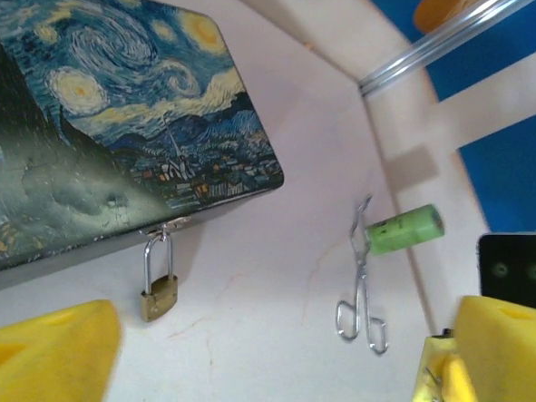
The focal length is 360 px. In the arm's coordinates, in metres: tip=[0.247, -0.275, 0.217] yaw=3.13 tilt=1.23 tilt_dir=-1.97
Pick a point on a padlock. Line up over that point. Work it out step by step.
Padlock: at (159, 295)
Going straight down, the gripper lands at: (34, 379)
Offset right in the picture ≈ 0.055 m
Offset up in the picture ≈ 0.058 m
Picture right, in the arm's axes = (cos(yaw), sin(yaw)) = (cos(3.13), sin(3.13)) = (-1.000, 0.012)
Picture up, in the arm's axes = (-sin(yaw), cos(yaw)) = (-0.012, -1.000)
Move = offset right · picture right + offset up · picture up = 0.055 · (-1.000, 0.012) + 0.058 · (-0.012, -1.000) = (-0.056, -0.057) m
Goal = tip + move = (0.247, -0.275) + (-0.056, -0.057) = (0.191, -0.332) m
Distance to move = √((-0.056)² + (-0.057)²) = 0.080 m
Lined up already (within 0.02 m)? 0.080 ≥ 0.02, so no
